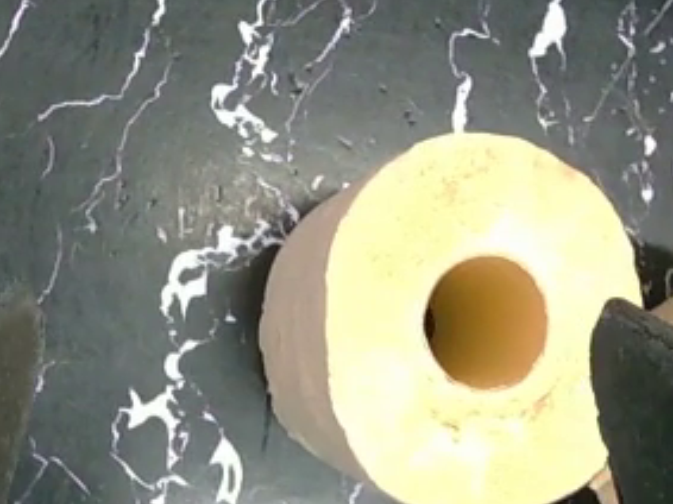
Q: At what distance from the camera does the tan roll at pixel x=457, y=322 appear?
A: Approx. 0.350 meters
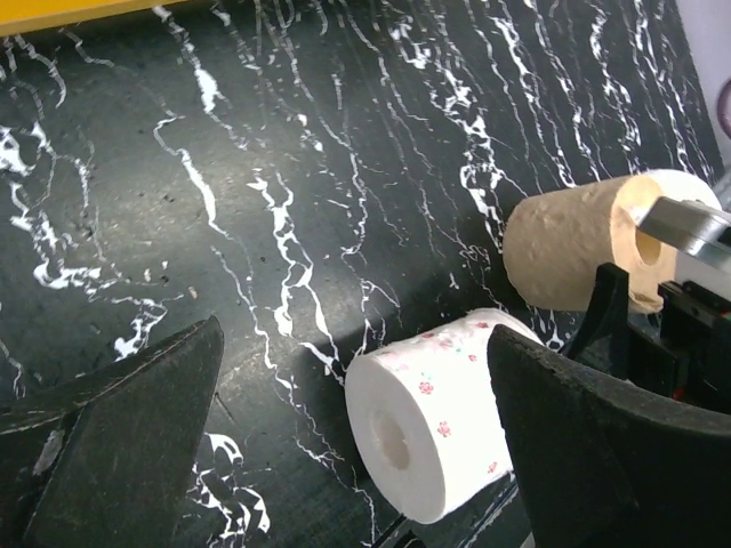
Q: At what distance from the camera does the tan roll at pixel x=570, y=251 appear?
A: Approx. 0.361 meters
